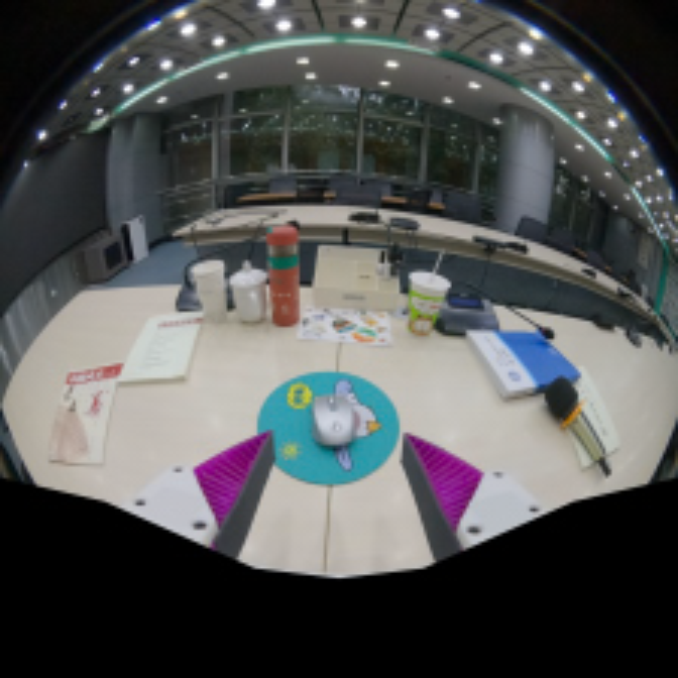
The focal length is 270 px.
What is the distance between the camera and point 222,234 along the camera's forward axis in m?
1.597

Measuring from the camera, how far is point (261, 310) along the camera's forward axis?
23.47 inches

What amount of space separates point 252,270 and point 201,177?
501.3cm

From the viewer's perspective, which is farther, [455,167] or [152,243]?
[455,167]

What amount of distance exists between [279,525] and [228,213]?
238.0 cm

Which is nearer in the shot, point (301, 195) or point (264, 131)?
point (301, 195)

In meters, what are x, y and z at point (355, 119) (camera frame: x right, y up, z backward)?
(0.298, 4.035, -3.609)

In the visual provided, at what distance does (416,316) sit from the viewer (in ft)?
1.844

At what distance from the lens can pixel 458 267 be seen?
10.570 feet

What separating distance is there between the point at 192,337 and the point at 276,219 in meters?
1.418

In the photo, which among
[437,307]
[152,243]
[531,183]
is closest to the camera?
[437,307]

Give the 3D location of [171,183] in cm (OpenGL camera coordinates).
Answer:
(-340.5, 313.2, -379.6)

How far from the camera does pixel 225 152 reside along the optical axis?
3.700 m

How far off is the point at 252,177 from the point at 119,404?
4.871 meters

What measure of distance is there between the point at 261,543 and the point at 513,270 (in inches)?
178.80

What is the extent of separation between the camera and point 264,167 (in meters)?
4.062

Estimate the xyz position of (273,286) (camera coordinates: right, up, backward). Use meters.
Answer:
(-0.141, 0.112, -0.553)

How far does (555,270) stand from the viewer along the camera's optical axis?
1.588 m

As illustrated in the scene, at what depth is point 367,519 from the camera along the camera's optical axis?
27.3 centimetres

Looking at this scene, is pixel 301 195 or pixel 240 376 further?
pixel 301 195

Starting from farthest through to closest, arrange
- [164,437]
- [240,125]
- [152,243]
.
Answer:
[152,243], [240,125], [164,437]

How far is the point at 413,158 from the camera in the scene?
411.2 cm

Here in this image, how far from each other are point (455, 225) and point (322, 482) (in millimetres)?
2295
